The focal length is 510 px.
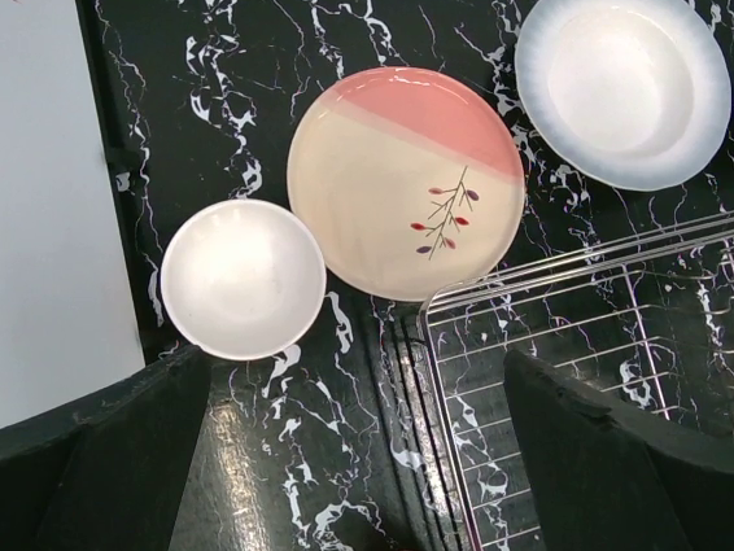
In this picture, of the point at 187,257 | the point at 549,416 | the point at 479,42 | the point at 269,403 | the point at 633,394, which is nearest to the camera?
the point at 549,416

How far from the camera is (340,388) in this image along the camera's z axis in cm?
41.8

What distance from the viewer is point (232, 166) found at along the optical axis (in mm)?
433

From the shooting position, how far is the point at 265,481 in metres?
0.399

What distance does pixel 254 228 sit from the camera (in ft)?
1.285

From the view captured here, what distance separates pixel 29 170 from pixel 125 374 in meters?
0.153

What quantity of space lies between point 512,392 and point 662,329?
40.3 cm

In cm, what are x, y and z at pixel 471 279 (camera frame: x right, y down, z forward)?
(8.9, 0.3, 43.1)

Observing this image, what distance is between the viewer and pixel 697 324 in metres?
0.474

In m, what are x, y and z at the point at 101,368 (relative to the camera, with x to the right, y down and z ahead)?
(-0.183, 0.064, 0.344)

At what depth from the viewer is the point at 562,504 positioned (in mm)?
106

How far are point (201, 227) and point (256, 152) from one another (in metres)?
0.100

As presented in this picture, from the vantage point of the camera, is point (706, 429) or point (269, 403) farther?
point (706, 429)

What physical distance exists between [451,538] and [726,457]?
395 mm

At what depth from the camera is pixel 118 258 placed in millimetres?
377

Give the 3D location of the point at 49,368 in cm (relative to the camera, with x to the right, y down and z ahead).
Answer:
(-20.1, 5.9, 31.6)

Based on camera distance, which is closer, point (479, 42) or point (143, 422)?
point (143, 422)

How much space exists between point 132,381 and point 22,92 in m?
0.343

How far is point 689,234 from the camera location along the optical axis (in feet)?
1.597

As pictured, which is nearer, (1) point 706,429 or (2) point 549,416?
(2) point 549,416

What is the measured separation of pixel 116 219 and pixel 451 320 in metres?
0.283

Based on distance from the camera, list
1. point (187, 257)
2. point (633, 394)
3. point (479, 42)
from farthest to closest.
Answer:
point (479, 42) > point (633, 394) > point (187, 257)

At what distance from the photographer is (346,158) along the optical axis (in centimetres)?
44.0
